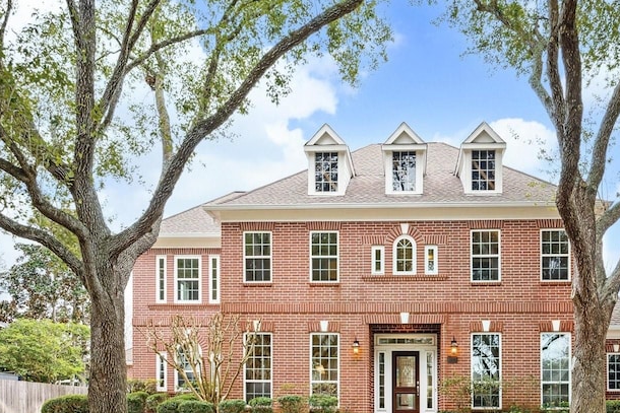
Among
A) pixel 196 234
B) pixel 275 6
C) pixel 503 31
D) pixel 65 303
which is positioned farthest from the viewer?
pixel 65 303

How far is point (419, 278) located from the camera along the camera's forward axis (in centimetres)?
1914

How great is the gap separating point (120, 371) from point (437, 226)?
9.63m

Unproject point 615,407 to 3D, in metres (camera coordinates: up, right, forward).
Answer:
(-4.92, 7.47, 16.43)

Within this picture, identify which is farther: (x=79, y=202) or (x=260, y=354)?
(x=260, y=354)

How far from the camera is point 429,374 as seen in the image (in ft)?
64.3

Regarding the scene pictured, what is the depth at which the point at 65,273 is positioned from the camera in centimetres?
4738

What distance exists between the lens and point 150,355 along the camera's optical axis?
22.5 metres

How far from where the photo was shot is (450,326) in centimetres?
1879

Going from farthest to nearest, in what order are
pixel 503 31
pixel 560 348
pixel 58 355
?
pixel 58 355, pixel 560 348, pixel 503 31

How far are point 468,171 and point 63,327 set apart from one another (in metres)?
26.6

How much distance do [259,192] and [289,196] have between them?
3.30 feet

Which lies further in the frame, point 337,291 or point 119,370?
point 337,291

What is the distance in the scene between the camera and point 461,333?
18.7m

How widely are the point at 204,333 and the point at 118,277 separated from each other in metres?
8.81

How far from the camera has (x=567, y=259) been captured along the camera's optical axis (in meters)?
18.7

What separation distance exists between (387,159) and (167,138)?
737cm

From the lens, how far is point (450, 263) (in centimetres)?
1905

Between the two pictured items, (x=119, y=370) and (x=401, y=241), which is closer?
(x=119, y=370)

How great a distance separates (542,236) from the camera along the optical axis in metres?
18.7

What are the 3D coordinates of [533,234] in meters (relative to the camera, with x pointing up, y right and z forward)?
(-0.77, 6.07, 18.74)

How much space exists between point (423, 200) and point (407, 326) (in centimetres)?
355

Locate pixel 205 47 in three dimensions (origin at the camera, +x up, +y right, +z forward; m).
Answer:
(3.04, -1.97, 14.01)
